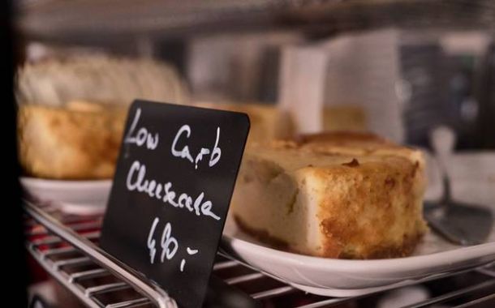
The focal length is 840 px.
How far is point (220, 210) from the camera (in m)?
0.52
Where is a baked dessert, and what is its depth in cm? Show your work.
Location: (333, 196)
Edge pixels: (235, 190), (422, 201)
Apparent size = sqrt((422 - 235)**2 + (201 - 190)**2) = 187 px
Real size ~ 12.9 cm
Distance = focal length * real size / apparent size = 840 * 12.9 / 187 = 57.9 cm
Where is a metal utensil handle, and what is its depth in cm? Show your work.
Location: (443, 155)
Edge pixels: (441, 126), (446, 203)
Apparent size = sqrt((446 - 441)**2 + (203 - 126)**2) = 77 px
Real size ~ 6.9 cm
Distance = focal length * real size / apparent size = 840 * 6.9 / 77 = 75.3 cm
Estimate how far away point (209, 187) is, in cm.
53.4
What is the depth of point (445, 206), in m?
0.70
